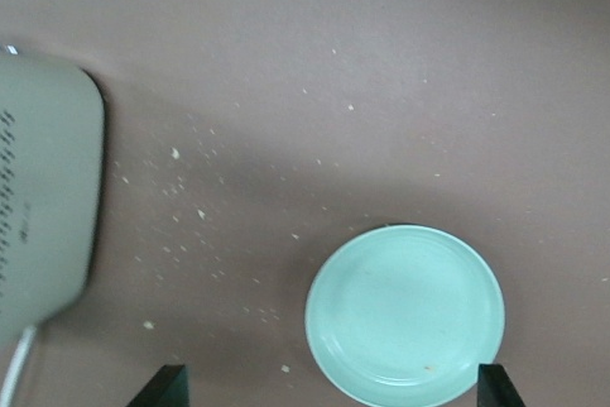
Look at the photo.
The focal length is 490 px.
1. If the gripper moves 150 mm in the direction it points, is it still short of the blue plate at (404,310), or not? Write 1 for yes and 0 for no.
1
2. Which side would I find the blue plate at (404,310) on relative to my fingers, left or right?
right
